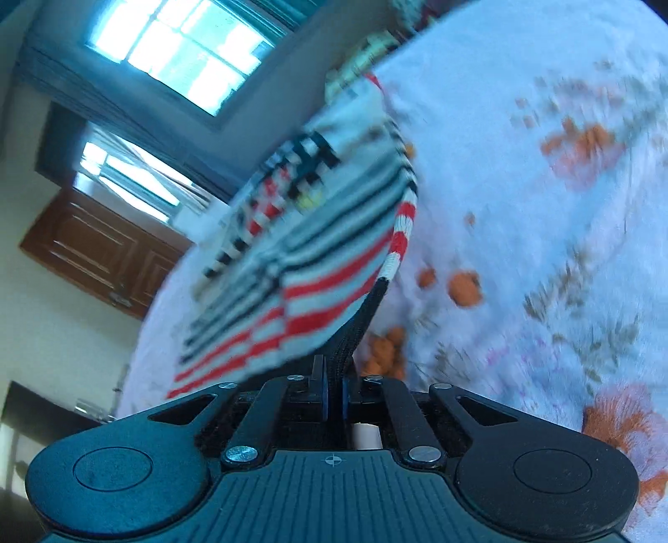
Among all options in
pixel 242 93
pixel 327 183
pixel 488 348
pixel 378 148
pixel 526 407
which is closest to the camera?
pixel 526 407

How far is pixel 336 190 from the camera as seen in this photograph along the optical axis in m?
0.355

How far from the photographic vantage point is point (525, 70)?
21.2cm

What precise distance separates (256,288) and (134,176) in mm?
4327

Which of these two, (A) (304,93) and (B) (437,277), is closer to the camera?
(B) (437,277)

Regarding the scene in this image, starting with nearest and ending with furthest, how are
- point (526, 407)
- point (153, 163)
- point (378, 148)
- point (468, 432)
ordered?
point (468, 432)
point (526, 407)
point (378, 148)
point (153, 163)

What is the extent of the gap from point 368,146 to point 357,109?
0.133 metres

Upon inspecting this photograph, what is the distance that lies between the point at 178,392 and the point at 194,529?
504 mm

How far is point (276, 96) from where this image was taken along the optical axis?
1689mm

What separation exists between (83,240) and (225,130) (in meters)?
1.431

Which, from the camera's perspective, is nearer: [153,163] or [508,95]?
[508,95]

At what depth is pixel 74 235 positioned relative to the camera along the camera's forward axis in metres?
1.805

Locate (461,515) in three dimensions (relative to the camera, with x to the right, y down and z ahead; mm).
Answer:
(22, 39, 39)

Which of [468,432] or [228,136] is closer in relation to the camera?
[468,432]

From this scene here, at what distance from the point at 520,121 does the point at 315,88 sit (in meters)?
1.856

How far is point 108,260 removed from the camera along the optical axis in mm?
1989

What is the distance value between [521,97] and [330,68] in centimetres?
179.9

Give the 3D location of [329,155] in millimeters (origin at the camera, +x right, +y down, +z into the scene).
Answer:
(-6, -192, 420)

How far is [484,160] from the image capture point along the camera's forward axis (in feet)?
0.708

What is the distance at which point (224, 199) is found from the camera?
2083mm

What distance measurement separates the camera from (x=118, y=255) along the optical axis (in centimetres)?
207.1

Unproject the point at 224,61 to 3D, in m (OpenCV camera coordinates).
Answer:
(-0.853, -1.780, 1.842)

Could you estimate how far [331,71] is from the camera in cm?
144.3
